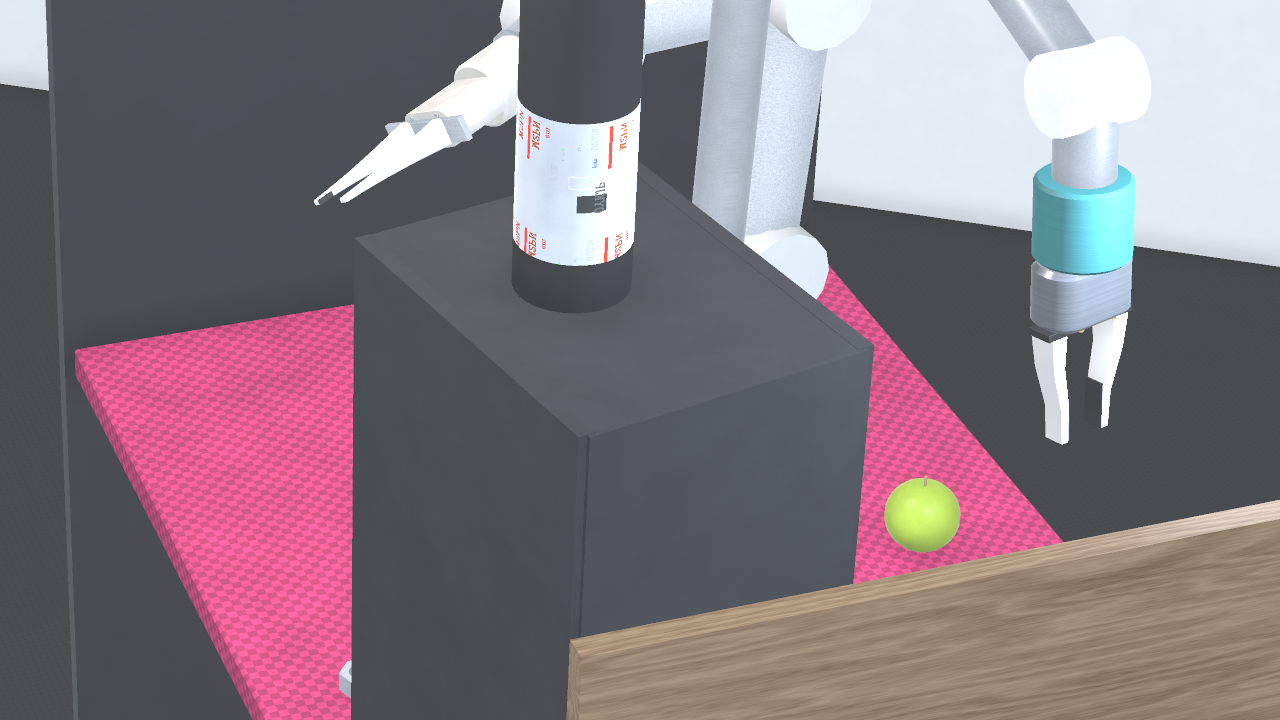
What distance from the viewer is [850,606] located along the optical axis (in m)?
2.459

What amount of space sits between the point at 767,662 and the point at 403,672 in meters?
0.646

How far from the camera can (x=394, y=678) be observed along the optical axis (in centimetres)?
306.1

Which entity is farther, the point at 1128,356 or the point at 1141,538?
the point at 1128,356

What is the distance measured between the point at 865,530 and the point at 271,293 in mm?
644

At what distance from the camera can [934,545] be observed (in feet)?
11.316

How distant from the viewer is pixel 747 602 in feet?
9.419

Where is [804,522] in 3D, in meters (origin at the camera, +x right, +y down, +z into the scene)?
(0.120, 0.118, 2.864)

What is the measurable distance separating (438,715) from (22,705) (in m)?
1.877

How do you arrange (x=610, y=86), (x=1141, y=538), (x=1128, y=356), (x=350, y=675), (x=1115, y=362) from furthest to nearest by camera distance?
1. (x=1128, y=356)
2. (x=350, y=675)
3. (x=1115, y=362)
4. (x=610, y=86)
5. (x=1141, y=538)

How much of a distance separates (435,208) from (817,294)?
42.0 cm

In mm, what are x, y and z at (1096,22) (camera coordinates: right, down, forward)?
(662, -489, 5696)

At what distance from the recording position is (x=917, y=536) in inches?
135.46

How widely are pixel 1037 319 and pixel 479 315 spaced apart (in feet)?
1.361

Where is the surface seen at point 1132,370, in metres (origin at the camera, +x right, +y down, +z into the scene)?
(0.698, 0.015, 5.565)

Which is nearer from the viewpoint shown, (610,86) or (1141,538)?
(1141,538)

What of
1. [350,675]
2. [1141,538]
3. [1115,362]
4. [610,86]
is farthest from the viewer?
[350,675]

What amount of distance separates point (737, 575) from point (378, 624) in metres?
0.349

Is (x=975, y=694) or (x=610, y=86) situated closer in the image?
(x=975, y=694)

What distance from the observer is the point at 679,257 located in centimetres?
291.7

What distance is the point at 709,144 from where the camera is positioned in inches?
130.12

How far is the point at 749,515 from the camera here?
9.279ft

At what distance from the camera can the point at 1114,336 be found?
2941 millimetres
